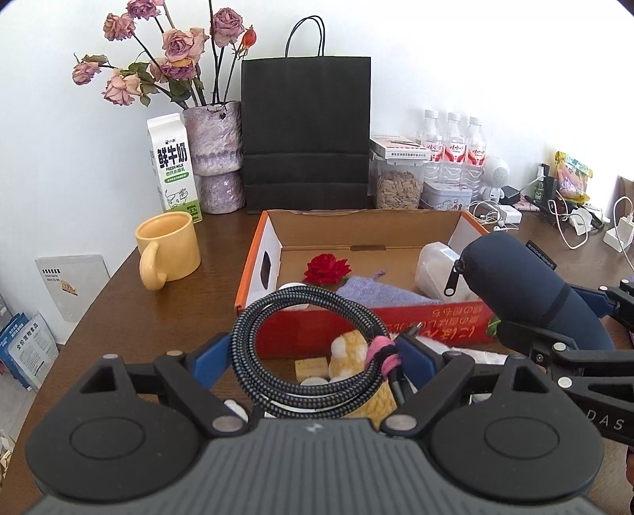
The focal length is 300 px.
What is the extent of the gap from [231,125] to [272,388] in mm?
541

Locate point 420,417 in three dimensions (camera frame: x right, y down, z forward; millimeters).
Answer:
(25, 36, 61)

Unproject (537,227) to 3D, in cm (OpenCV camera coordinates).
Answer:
(55.0, -9.3, 57.7)

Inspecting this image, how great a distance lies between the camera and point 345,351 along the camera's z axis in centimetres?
23.4

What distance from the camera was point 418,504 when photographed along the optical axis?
3.5cm

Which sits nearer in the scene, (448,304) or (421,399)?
(421,399)

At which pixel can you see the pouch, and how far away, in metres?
[515, 273], 0.146 metres

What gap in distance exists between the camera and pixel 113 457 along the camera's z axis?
39 mm

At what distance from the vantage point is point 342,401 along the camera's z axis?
4.71 inches

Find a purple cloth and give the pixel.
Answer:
(368, 293)

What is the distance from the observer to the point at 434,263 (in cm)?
34.1

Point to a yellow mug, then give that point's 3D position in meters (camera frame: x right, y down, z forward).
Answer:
(169, 249), at (-0.207, -0.022, 0.382)

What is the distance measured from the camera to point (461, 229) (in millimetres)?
447

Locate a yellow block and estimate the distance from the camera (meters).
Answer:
[311, 366], 0.272 meters

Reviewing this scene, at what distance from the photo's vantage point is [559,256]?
46.1 cm

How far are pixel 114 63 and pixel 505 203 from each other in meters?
1.101

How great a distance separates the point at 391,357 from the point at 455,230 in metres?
0.400

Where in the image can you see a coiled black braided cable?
[309,295]

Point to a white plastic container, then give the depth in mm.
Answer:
(436, 265), 340 mm

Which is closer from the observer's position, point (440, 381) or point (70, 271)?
point (440, 381)

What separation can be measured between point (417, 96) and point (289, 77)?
30.9 cm

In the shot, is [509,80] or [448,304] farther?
[509,80]

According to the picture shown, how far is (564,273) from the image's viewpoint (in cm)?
40.8
